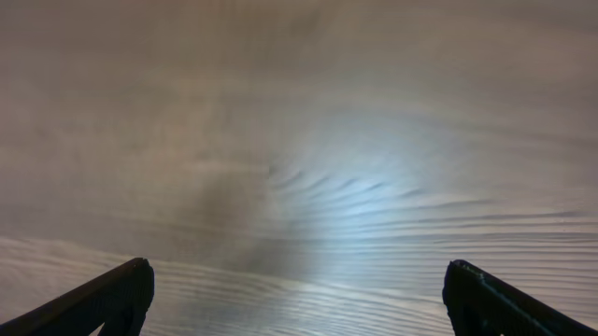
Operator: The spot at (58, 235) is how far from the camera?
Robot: About 33.1 centimeters.
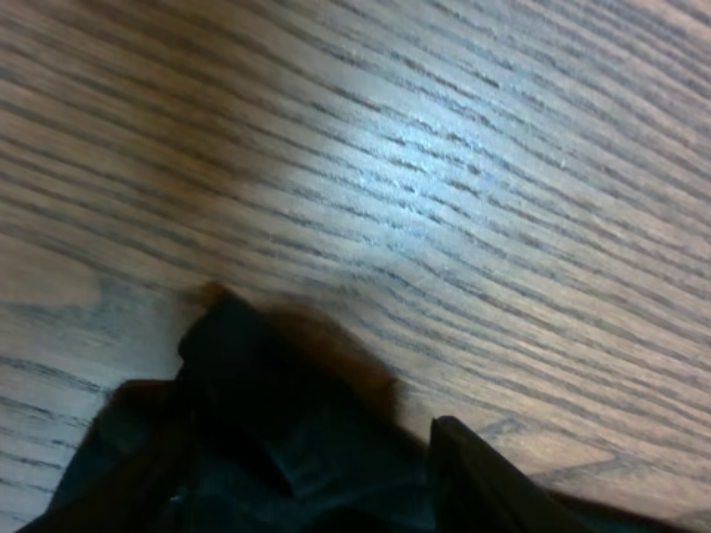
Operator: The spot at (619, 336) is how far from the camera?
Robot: About 11.9 centimeters.
